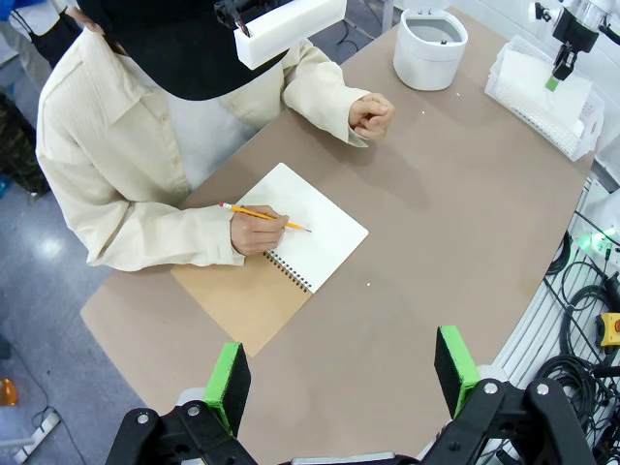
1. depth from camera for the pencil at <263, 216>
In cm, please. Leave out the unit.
53
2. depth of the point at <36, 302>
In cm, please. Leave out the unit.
142
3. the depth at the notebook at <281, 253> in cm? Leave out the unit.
58
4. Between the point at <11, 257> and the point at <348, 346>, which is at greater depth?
point at <11, 257>
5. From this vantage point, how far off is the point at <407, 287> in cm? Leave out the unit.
55
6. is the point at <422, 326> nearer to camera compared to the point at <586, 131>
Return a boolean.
true
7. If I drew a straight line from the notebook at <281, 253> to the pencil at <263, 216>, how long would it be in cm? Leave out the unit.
8
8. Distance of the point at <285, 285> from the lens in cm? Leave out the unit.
56
